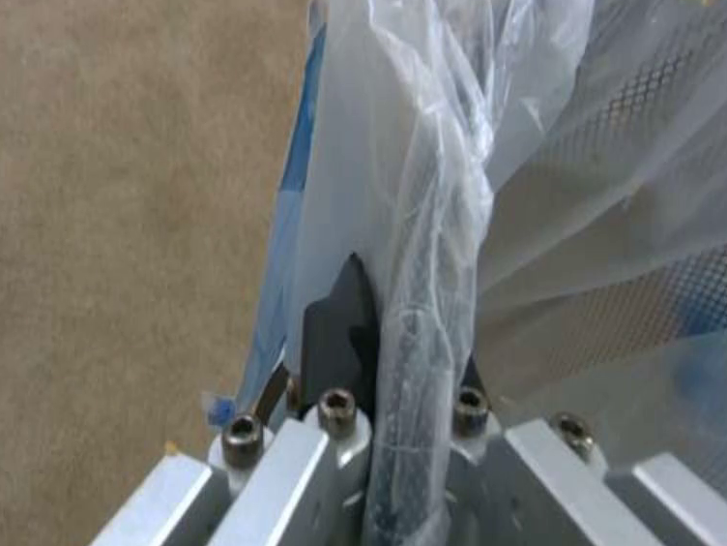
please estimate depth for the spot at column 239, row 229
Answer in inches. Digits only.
24.0
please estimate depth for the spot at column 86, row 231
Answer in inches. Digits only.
20.2
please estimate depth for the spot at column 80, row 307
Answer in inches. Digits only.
18.8
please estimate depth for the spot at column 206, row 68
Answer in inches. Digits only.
27.5
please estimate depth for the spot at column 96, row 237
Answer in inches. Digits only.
20.3
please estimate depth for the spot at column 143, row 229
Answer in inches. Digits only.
21.5
